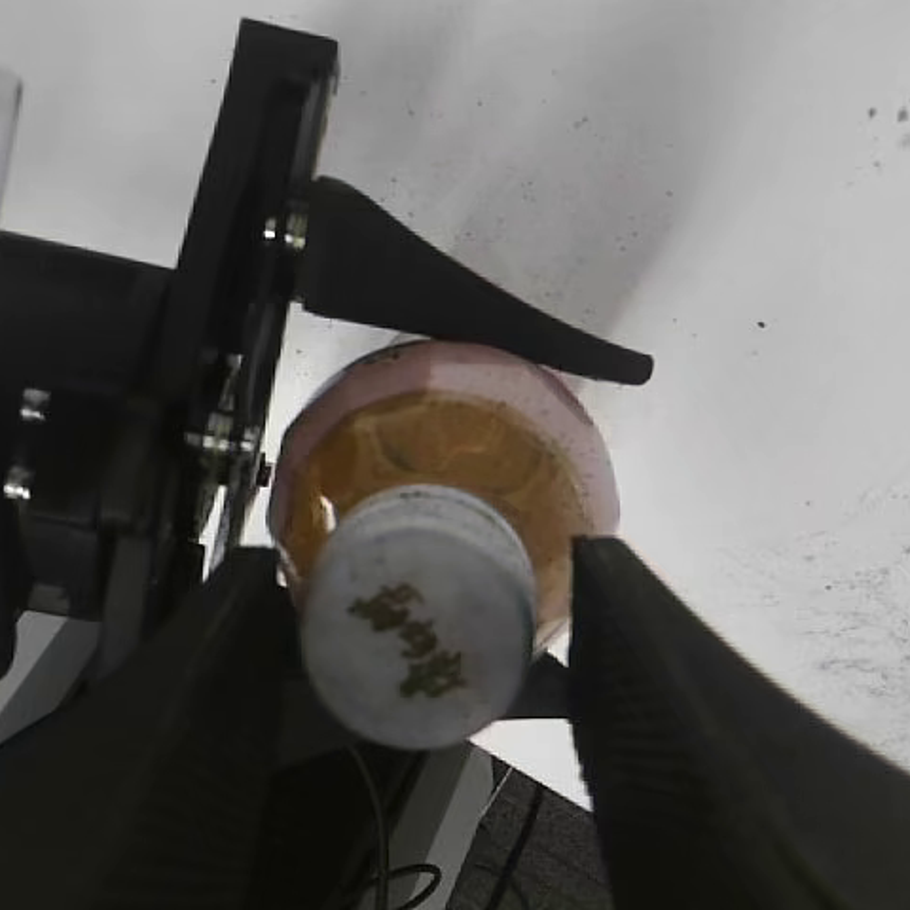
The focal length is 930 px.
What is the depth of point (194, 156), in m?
0.318
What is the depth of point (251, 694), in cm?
10.3
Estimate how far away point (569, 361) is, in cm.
16.8
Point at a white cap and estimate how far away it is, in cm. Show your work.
Pixel: (419, 596)
Edges: (418, 486), (418, 747)
Span in pixels = 747 - 486 = 261 px
Actual span ~ 3.0 cm
Depth = focal length * actual span / span in pixels = 930 * 3.0 / 261 = 10.7 cm
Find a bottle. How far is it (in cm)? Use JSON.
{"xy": [378, 469], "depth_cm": 13.9}
